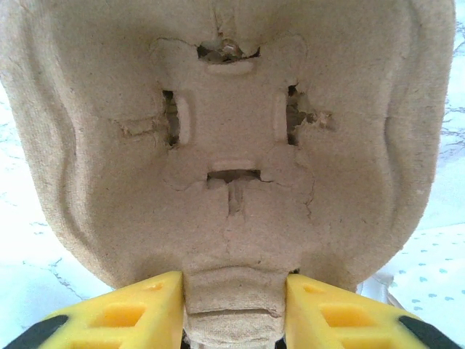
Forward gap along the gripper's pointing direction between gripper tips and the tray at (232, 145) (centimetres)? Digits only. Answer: 4.1
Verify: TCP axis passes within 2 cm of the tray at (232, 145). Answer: no
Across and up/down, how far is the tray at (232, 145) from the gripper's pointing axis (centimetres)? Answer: 0.1 to the left; 3.5 up
